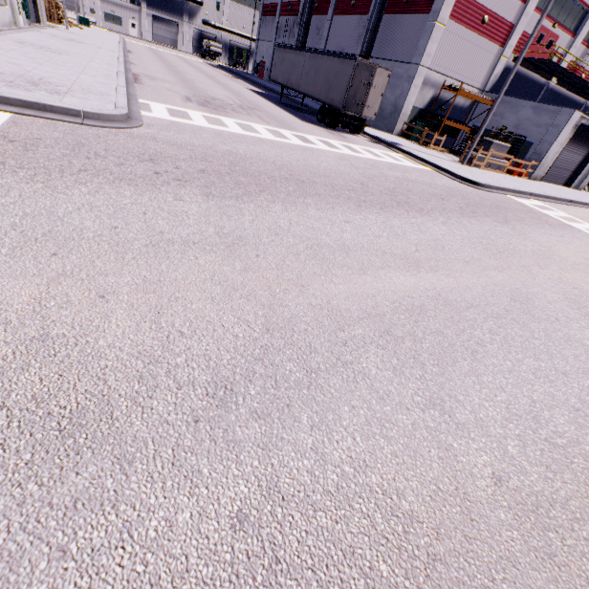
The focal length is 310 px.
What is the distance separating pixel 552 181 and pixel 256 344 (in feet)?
111

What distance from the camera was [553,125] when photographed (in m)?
22.5

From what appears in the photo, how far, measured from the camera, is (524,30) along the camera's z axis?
2502 centimetres

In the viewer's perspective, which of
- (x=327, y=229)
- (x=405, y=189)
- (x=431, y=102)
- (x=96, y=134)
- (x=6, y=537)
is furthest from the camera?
(x=431, y=102)

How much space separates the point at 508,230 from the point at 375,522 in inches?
430

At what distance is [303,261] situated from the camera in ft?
16.4

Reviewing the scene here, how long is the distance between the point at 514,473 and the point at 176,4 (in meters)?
89.7

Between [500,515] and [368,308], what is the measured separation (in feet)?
8.42

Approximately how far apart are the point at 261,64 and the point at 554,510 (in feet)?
206

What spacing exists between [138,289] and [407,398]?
321cm

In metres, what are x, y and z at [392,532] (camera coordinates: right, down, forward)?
(0.70, 1.68, 2.15)

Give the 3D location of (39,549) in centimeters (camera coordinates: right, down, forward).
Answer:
(-139, 139, 167)

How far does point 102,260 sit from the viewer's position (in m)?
3.78

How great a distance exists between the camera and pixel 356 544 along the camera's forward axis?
2041 millimetres

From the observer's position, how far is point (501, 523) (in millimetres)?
2383

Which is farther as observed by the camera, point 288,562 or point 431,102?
point 431,102

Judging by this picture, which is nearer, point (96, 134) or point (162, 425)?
point (162, 425)

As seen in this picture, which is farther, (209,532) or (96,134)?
(96,134)

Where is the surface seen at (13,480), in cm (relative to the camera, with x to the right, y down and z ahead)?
(-172, 114, 188)

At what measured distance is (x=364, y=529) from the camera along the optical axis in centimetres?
212

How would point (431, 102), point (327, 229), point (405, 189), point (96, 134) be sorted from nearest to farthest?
point (327, 229) < point (96, 134) < point (405, 189) < point (431, 102)

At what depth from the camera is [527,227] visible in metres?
11.3

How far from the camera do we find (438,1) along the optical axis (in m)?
21.5
